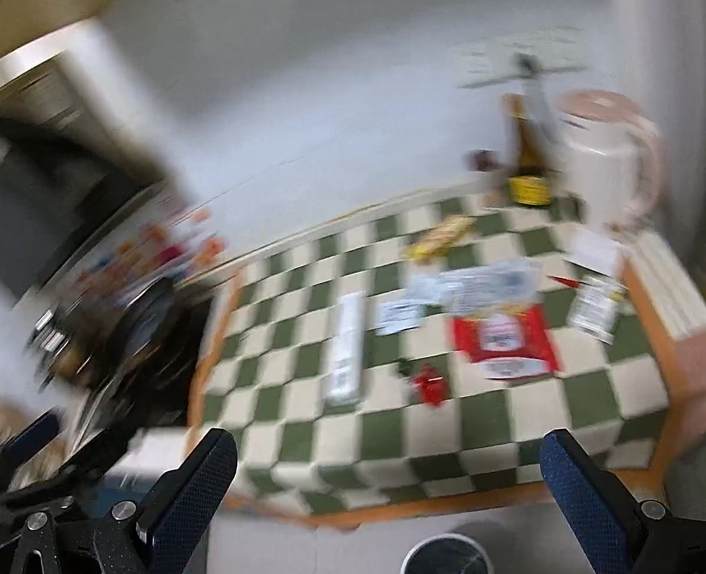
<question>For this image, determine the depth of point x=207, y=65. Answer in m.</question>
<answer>0.600 m, roughly.</answer>
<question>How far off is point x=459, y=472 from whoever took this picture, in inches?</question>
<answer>That's 18.2 in.</answer>
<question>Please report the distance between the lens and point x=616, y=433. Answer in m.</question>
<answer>I'd estimate 0.365 m.</answer>
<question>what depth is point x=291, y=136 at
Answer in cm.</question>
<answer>72.1 cm.</answer>
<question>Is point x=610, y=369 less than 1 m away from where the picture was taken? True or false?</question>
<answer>True</answer>
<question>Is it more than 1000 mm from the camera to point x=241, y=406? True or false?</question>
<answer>False</answer>
